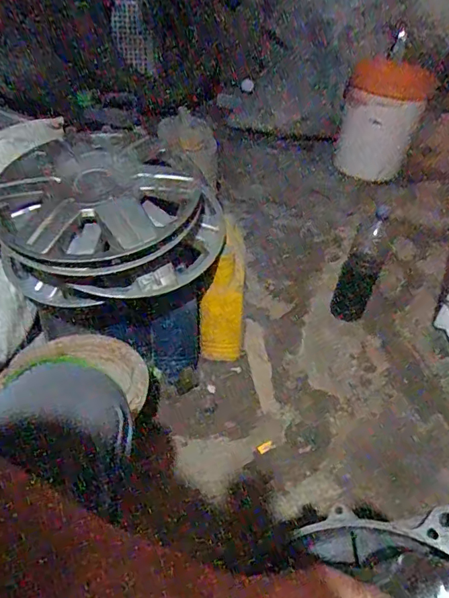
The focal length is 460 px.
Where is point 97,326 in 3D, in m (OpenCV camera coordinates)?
(-0.242, 0.052, 0.873)

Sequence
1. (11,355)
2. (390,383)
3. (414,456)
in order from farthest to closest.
1. (390,383)
2. (414,456)
3. (11,355)

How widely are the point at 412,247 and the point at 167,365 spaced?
0.84 m

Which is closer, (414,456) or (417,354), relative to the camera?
(414,456)

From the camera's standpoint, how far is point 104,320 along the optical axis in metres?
0.87

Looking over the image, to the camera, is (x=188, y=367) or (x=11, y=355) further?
(x=188, y=367)

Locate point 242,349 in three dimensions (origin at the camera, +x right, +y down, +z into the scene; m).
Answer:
(0.040, 0.112, 1.024)

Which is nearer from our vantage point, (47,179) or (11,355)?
(47,179)

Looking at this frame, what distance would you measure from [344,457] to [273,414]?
162 millimetres

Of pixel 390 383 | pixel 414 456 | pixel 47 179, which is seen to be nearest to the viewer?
pixel 47 179

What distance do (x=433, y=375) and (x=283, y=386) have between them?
1.182 ft

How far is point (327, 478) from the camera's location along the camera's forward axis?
86.3 centimetres

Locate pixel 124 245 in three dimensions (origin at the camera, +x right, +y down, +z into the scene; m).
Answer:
(-0.152, -0.081, 0.695)

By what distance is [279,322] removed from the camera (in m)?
1.15

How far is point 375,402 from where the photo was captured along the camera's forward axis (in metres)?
1.00

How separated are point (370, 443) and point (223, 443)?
0.975ft

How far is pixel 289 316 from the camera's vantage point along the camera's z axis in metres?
1.16

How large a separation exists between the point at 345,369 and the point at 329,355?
4.7 cm

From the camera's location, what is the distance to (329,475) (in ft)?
2.85

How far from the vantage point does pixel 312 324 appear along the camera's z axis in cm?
114.2

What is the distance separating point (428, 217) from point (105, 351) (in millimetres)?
1053

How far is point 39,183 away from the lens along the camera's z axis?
2.432 feet

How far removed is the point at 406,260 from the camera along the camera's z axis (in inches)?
52.85
